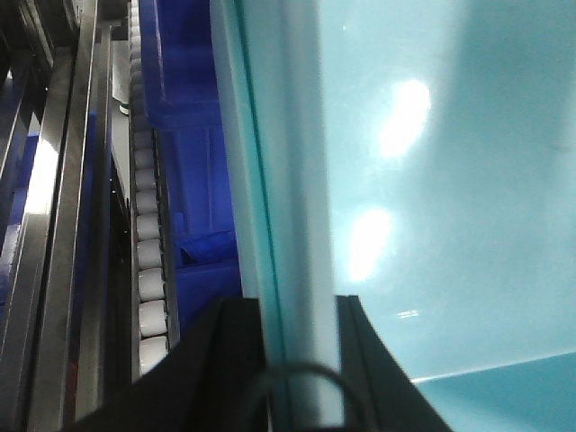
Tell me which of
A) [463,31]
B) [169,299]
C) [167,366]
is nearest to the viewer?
[167,366]

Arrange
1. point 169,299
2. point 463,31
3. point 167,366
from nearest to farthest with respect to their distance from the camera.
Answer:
point 167,366 → point 463,31 → point 169,299

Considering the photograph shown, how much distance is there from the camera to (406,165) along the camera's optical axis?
0.201 metres

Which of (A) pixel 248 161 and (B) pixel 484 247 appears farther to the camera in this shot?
(B) pixel 484 247

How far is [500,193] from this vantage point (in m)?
0.216

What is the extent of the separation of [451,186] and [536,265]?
0.065 m

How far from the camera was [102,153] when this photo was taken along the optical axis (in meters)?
0.513

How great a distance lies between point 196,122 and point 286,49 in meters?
0.334

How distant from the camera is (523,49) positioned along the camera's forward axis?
0.683 ft

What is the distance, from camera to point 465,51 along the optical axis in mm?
200

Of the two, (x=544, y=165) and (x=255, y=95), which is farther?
(x=544, y=165)

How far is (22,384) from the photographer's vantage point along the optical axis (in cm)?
33.5

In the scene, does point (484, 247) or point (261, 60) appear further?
point (484, 247)

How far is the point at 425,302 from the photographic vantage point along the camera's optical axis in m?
0.214

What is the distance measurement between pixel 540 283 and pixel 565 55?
0.113 meters

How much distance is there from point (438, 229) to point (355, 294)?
5.0cm

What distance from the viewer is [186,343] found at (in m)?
0.086

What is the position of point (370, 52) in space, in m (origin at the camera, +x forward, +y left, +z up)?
(0.189, -0.040, 0.061)

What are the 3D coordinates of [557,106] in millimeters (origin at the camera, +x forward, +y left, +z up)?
(219, -138, 44)

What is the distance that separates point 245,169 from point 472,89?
0.488 feet

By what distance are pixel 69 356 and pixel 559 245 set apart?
14.14 inches

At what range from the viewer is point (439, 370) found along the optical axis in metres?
0.226

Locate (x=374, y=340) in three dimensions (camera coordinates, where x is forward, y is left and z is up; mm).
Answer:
(87, -19, -28)
